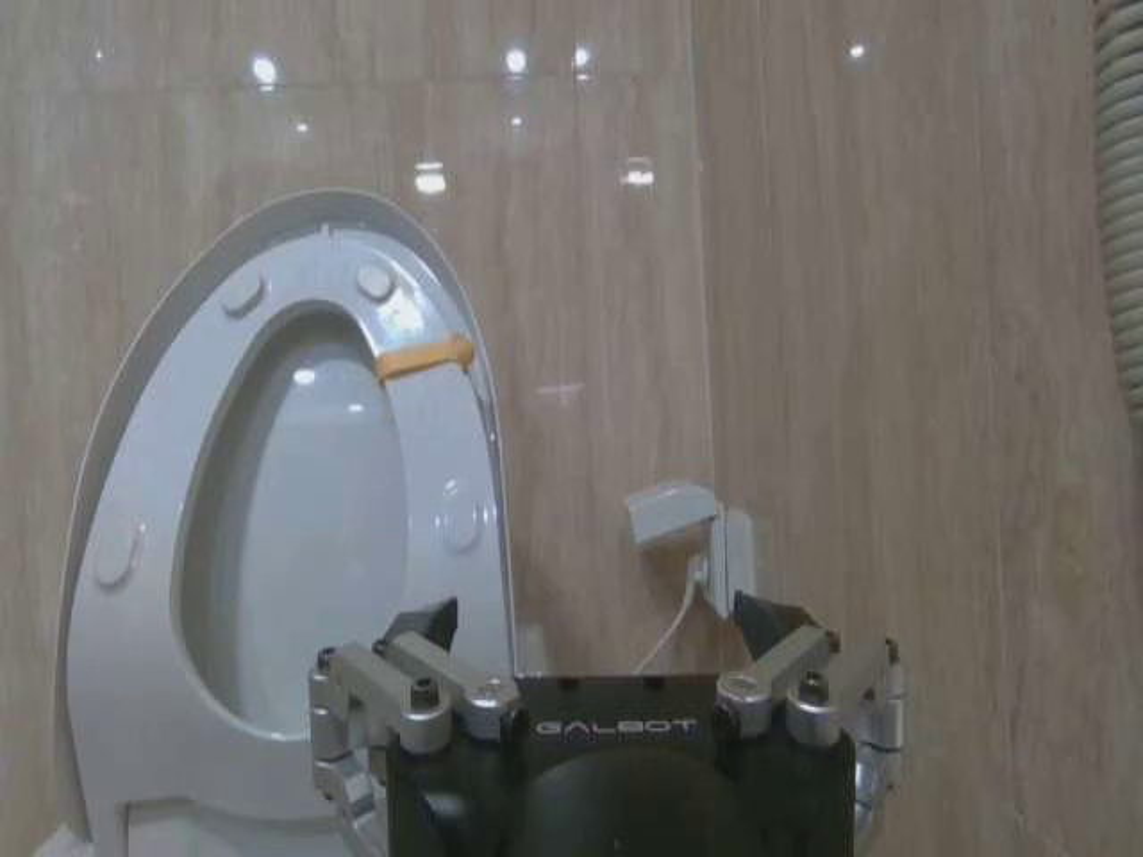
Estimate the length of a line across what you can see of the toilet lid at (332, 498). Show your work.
Actual span ≈ 37.9 cm
Edge pixels: (72, 523), (501, 483)
Span in pixels = √((501 − 72)² + (523 − 483)²) = 431 px
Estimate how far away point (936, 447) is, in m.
0.398
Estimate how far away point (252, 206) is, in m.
0.851
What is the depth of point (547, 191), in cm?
88.8
